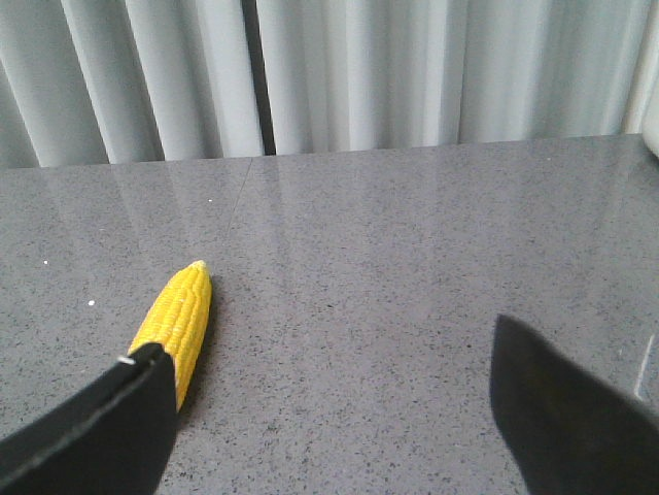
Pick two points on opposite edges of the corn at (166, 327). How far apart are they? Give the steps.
Real size ~ 4.8 cm
Edges: (143, 320), (203, 340)
Size in the image = sqrt((203 - 143)**2 + (340 - 320)**2) = 63 px
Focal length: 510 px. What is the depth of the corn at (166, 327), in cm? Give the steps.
Depth = focal length * real size / size in the image = 510 * 4.8 / 63 = 38.9 cm
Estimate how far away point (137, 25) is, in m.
0.68
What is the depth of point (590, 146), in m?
0.72
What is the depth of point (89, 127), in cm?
78.4
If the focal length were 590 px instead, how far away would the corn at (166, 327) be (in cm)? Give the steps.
Depth = focal length * real size / size in the image = 590 * 4.8 / 63 = 45.0 cm
